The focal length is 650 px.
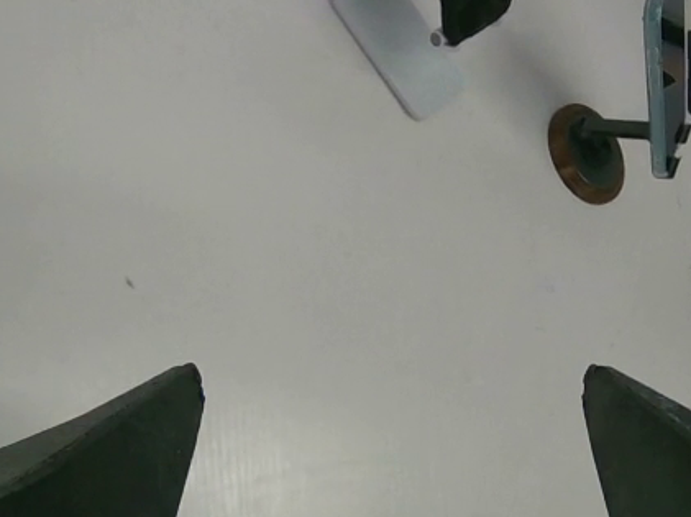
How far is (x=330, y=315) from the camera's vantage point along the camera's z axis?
0.399 m

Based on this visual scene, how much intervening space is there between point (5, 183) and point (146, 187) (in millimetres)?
67

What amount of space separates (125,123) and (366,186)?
154 mm

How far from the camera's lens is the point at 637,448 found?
0.109 meters

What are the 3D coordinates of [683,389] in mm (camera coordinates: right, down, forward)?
(308, 119, 555)

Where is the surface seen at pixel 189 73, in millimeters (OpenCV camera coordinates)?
(-91, -109, 397)

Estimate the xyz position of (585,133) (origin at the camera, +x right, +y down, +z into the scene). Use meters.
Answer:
(0.205, -0.106, 0.542)

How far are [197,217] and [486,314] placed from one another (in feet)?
0.705

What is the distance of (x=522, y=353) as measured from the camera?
1.540 ft

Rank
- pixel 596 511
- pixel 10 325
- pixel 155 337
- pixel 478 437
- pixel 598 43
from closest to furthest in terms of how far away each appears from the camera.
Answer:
pixel 10 325 < pixel 155 337 < pixel 478 437 < pixel 596 511 < pixel 598 43

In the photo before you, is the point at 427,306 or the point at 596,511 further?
the point at 596,511

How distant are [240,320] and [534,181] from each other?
282 millimetres

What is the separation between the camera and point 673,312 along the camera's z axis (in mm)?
575

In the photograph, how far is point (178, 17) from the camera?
1.325ft

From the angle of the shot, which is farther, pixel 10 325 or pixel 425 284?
pixel 425 284

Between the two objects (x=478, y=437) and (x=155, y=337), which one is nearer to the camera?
(x=155, y=337)

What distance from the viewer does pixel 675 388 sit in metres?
0.549

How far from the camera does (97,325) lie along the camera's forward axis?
33.4cm

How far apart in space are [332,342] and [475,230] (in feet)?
0.499

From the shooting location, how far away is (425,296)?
43.9 centimetres

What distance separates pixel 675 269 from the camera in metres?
0.593

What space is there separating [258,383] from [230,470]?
0.050 meters

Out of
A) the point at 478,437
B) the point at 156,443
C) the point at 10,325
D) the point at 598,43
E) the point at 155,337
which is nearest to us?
the point at 156,443
